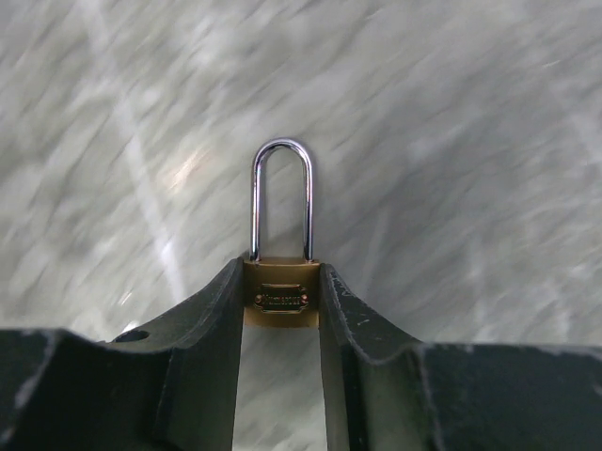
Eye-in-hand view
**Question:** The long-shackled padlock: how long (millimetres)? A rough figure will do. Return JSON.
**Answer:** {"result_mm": 75}

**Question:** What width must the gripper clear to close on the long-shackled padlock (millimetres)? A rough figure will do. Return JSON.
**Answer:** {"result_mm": 25}

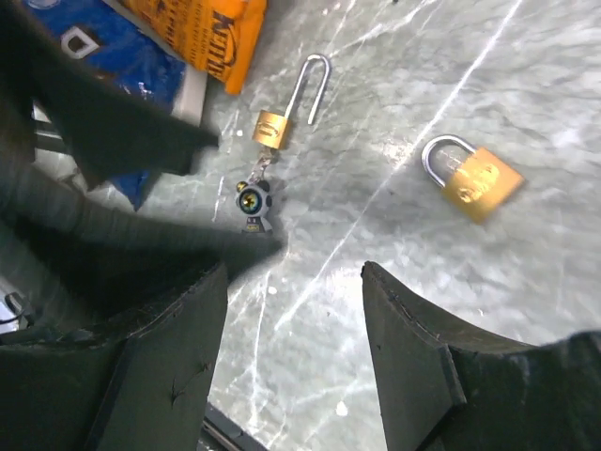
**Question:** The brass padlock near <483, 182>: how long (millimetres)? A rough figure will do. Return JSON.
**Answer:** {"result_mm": 60}

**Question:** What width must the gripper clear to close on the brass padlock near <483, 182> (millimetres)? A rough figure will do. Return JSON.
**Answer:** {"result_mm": 36}

